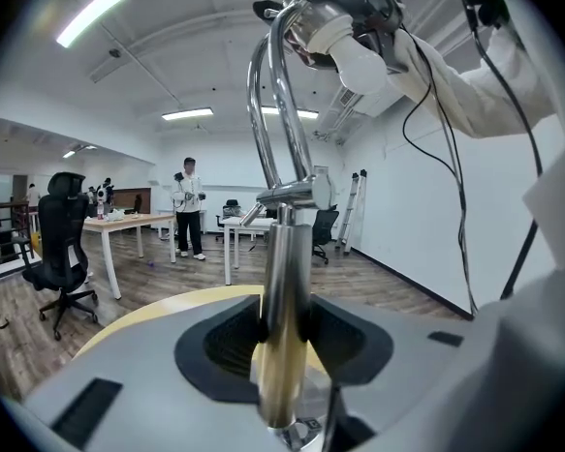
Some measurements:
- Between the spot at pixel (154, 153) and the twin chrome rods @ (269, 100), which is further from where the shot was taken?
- The spot at pixel (154, 153)
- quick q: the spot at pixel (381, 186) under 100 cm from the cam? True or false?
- False
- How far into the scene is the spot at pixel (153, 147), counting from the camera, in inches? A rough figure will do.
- 127 in
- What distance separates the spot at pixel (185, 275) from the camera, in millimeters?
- 1700 mm
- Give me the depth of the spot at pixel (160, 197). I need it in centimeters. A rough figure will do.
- 376 cm
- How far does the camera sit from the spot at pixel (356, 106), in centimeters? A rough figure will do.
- 203 cm
